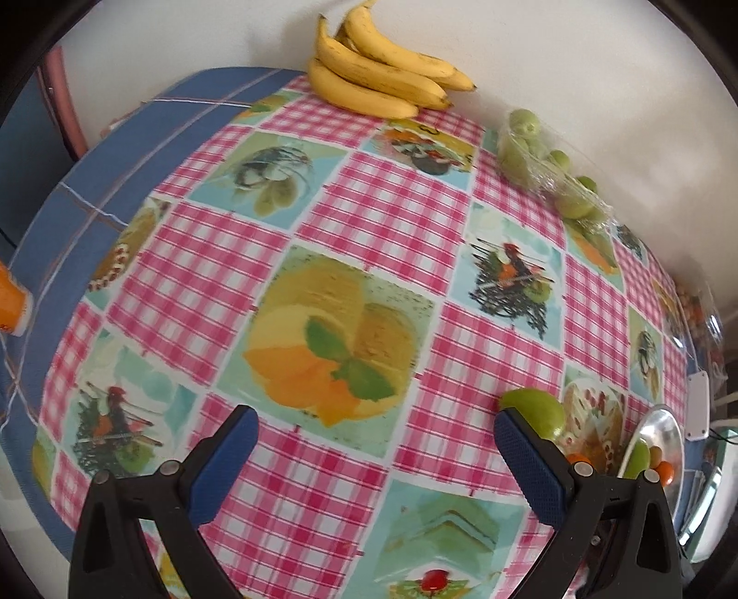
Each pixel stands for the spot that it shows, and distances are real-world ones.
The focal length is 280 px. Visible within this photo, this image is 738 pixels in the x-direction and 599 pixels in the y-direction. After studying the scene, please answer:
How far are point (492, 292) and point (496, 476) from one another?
14.2 cm

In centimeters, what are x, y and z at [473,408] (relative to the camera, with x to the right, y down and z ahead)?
(6.8, 5.7, 18.0)

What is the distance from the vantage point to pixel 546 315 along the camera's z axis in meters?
0.219

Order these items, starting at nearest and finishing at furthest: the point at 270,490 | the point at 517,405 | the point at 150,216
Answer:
the point at 270,490
the point at 517,405
the point at 150,216

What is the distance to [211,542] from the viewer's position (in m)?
0.117

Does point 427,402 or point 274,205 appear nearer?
point 427,402

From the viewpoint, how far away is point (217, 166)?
215 millimetres

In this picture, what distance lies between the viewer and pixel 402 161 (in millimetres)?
251

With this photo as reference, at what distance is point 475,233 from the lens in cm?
23.4

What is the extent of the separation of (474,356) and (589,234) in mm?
274

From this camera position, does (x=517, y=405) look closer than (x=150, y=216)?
Yes

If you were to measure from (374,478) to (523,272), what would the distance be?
0.689 ft

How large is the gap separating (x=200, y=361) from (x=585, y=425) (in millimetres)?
310

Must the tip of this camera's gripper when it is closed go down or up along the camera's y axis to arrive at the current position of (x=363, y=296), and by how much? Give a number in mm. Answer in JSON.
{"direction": "up", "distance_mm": 54}

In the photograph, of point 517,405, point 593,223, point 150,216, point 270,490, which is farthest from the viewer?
point 593,223

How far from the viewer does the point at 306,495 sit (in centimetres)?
14.3

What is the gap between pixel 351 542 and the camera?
0.136 metres

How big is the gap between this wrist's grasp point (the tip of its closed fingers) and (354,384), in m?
0.044

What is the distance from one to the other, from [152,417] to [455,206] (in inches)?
11.80

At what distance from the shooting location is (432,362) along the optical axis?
18.6 centimetres

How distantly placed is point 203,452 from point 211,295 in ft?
0.440

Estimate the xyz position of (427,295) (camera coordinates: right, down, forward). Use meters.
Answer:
(0.039, -0.021, 0.202)

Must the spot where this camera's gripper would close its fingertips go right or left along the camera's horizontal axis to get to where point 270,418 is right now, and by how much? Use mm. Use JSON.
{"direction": "left", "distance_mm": 62}

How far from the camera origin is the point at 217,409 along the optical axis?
151 mm

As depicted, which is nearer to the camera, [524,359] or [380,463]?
[380,463]

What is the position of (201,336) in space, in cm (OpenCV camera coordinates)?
(-11.5, 0.8, 16.3)

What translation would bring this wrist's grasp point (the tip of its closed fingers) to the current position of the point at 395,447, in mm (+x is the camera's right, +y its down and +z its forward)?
(13, 41, 32)
